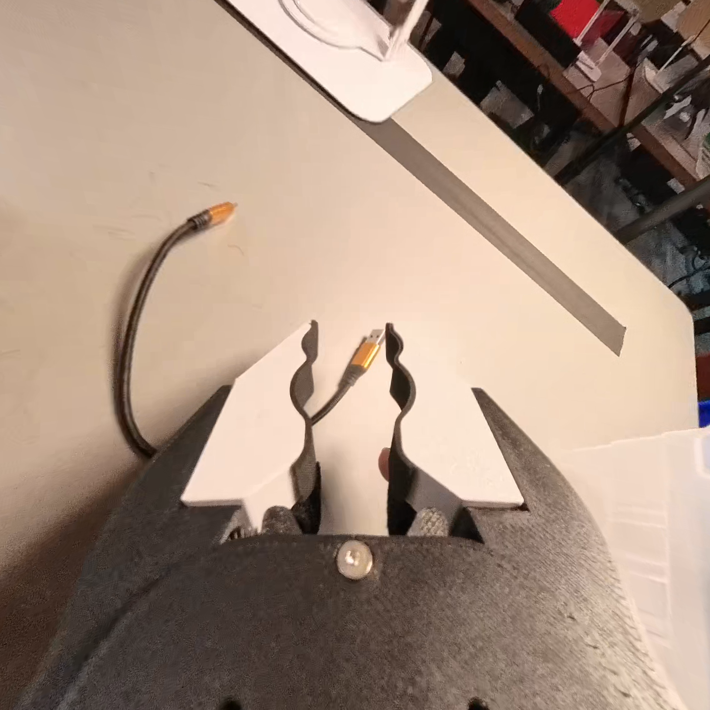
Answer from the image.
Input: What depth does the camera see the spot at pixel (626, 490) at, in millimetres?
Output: approx. 164 mm
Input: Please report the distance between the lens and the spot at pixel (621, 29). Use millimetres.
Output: approx. 1192 mm
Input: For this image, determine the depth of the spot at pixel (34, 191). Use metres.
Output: approx. 0.16 m
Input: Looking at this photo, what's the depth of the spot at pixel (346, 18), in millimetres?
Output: approx. 304 mm
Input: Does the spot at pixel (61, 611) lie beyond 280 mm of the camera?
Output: no
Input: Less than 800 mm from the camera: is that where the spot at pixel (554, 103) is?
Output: no
